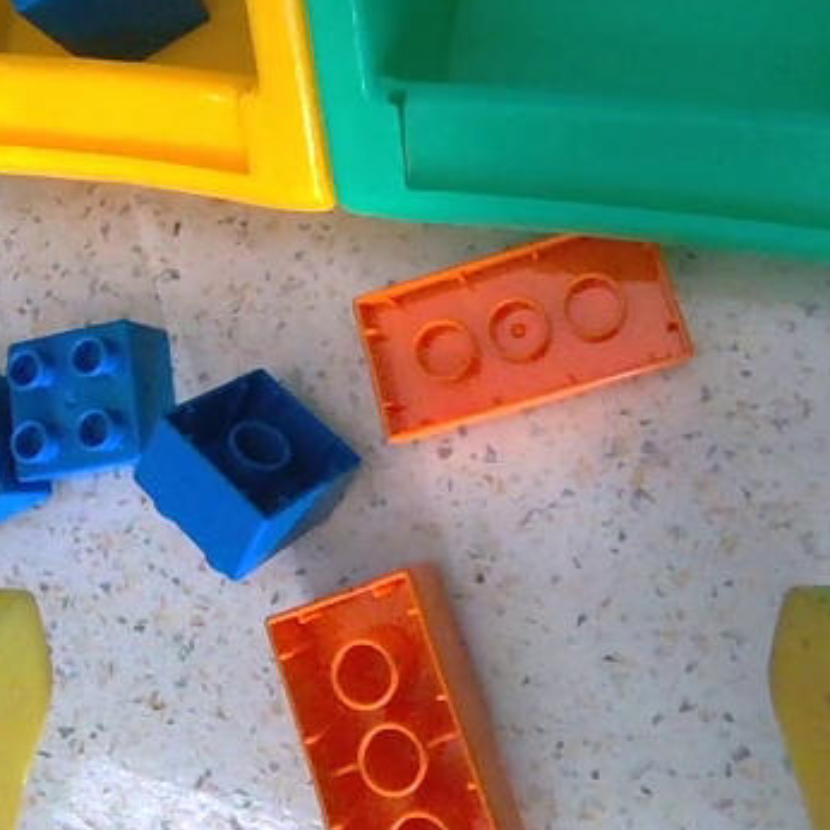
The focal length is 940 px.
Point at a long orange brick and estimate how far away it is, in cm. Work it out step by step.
Location: (387, 725)
Opposite edges: (307, 758), (482, 707)
Apparent size = sqrt((482 - 307)^2 + (758 - 707)^2) = 182 px
Real size ≈ 3.5 cm
Distance from the camera = focal length * real size / apparent size = 940 * 3.5 / 182 = 18.1 cm
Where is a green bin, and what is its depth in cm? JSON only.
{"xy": [680, 161], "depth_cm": 16.2}
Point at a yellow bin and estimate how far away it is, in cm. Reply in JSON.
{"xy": [53, 101], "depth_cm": 19.5}
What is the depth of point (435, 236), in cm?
21.3
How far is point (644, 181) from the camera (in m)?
0.165
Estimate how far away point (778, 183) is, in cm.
15.9
